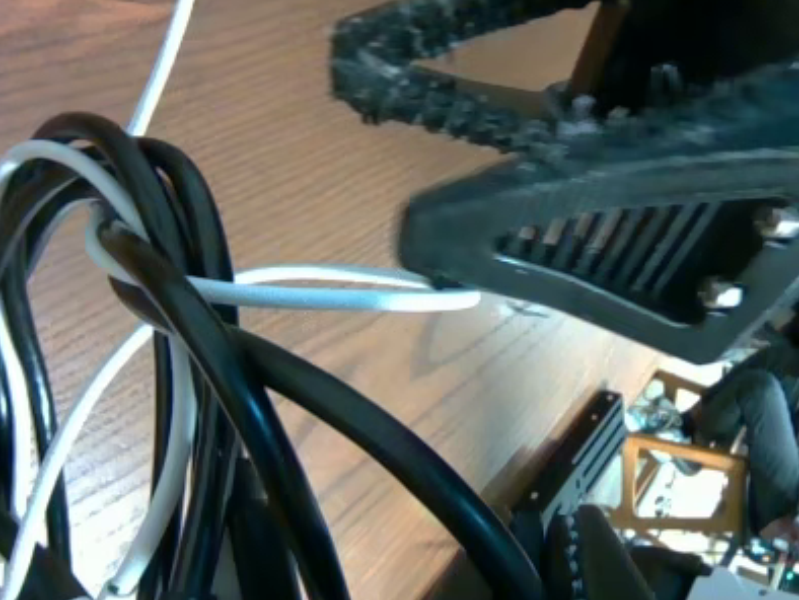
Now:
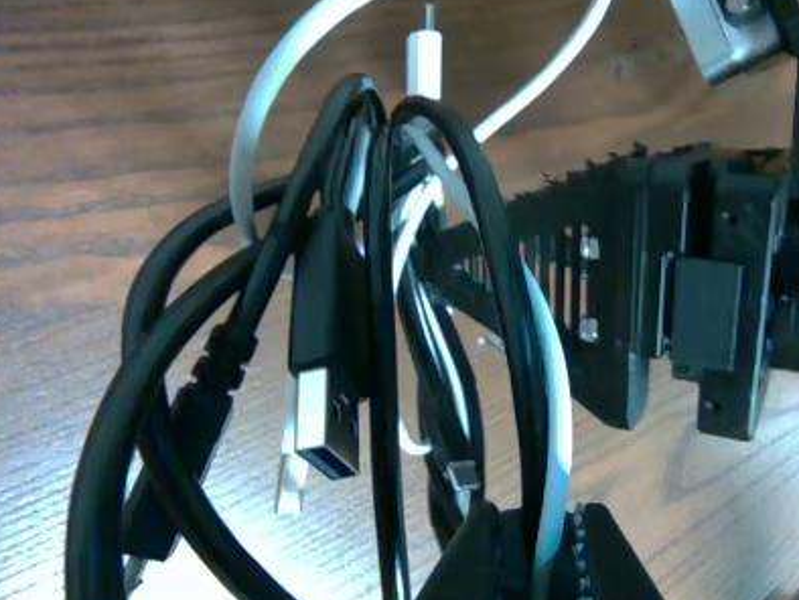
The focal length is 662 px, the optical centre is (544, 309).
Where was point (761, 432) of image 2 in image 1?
[504, 305]
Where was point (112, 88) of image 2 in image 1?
out of view
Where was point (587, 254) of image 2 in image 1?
moved
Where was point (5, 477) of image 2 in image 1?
out of view
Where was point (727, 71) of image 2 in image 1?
moved
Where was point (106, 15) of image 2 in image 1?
out of view
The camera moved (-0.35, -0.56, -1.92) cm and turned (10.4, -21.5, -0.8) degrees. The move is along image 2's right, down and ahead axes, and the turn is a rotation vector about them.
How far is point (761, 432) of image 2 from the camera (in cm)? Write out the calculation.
Same point in image 1: (504, 305)
Lens distortion: small
With the camera's turn undone = (504, 305) rotated by (-10.4, 21.5, 0.8) degrees = (761, 432)
Parallax in x = 761 - 761 = 0 px, too small to triangulate
Depth by eye ≈ 47.1 cm
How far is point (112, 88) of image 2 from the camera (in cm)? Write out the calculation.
Same point in image 1: out of view, so can't triangulate
Depth by eye ≈ 22.8 cm
